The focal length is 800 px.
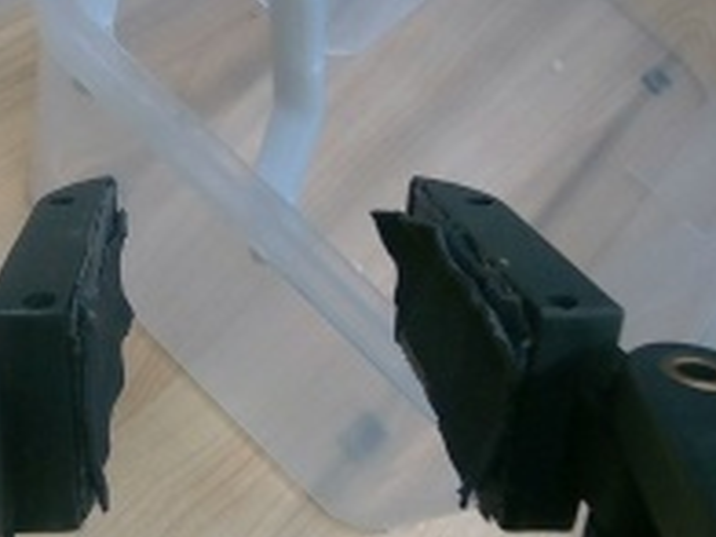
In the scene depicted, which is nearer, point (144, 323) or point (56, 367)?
point (56, 367)

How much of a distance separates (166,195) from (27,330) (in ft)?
0.402

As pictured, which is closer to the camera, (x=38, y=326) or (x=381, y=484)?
(x=38, y=326)

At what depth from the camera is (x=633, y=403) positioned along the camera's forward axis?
76 millimetres

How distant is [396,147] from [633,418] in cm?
25.9

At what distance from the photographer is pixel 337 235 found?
29.7 centimetres

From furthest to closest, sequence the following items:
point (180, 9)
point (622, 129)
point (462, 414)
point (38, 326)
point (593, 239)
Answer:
1. point (622, 129)
2. point (593, 239)
3. point (180, 9)
4. point (462, 414)
5. point (38, 326)

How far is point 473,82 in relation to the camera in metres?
0.363

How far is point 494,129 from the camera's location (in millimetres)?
356

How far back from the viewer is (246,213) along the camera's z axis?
0.542ft

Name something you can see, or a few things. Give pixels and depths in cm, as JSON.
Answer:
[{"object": "white handle post", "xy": [297, 52], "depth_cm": 15.2}, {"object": "box", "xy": [454, 147], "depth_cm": 34.1}]

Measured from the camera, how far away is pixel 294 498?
24.8 centimetres

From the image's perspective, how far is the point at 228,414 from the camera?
0.249 meters

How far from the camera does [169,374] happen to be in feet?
0.810

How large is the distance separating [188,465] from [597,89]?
268mm

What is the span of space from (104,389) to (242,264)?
0.102 m

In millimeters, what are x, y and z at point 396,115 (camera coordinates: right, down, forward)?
(14, -63, 335)

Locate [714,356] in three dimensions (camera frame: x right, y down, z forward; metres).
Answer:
(0.033, 0.008, 0.083)
